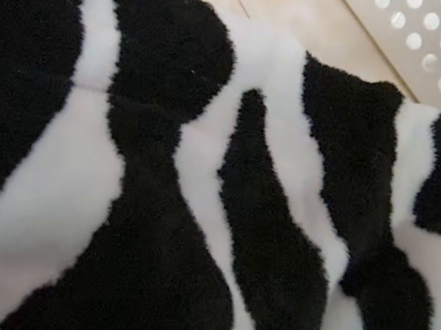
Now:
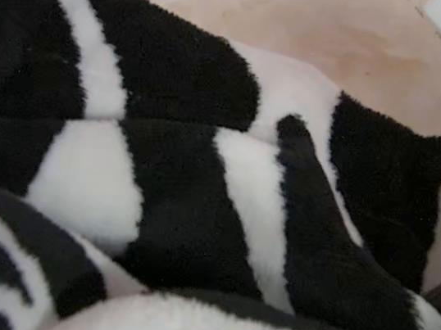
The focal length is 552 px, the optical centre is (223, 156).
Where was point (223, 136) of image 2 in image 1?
out of view
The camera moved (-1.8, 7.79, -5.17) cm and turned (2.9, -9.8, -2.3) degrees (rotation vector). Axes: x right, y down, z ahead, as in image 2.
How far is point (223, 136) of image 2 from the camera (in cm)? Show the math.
In image 1: out of view, so can't triangulate
Estimated depth ≈ 17.1 cm
